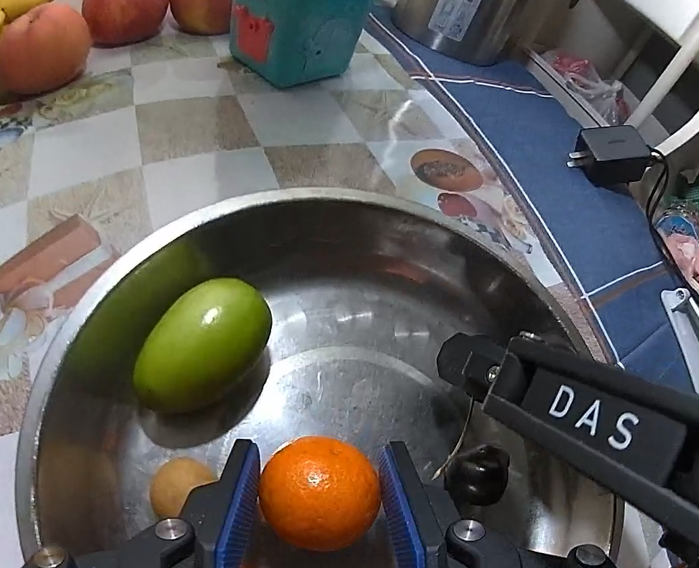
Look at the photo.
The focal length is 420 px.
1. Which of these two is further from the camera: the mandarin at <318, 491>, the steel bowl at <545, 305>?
the steel bowl
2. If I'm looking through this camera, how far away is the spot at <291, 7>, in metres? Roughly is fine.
0.21 metres
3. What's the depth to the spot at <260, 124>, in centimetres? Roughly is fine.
24 centimetres
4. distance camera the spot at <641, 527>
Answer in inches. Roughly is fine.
7 inches
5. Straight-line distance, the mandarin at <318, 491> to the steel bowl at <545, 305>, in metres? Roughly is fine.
0.14 metres
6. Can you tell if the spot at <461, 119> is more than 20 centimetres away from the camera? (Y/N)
Y
